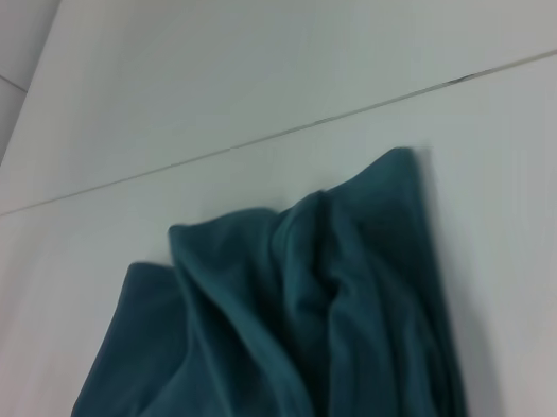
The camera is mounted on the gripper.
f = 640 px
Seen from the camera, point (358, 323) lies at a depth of 0.343 m.
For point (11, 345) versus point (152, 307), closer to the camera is point (152, 307).
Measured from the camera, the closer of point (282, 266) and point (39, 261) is point (282, 266).
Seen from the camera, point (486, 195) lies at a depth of 0.357 m.
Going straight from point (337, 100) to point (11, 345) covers 0.429 m.
